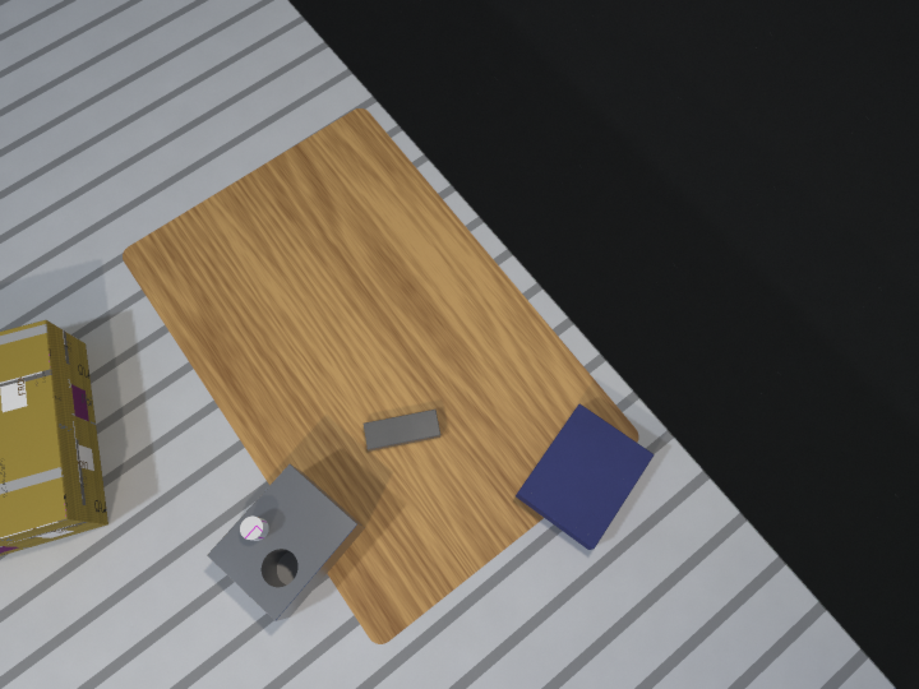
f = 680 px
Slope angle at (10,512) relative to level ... 0 deg
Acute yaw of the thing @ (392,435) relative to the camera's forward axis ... 79 deg
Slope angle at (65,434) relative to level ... 90 deg
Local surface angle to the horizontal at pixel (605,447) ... 0 deg
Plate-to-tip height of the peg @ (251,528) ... 0.020 m
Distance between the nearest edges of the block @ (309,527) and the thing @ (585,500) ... 0.156 m
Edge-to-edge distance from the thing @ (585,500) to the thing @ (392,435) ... 0.098 m
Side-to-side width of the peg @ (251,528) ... 0.021 m
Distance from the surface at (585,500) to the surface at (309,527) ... 0.267 m
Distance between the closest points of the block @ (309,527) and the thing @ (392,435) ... 0.060 m
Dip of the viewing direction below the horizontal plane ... 72 deg
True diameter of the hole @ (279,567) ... 0.034 m
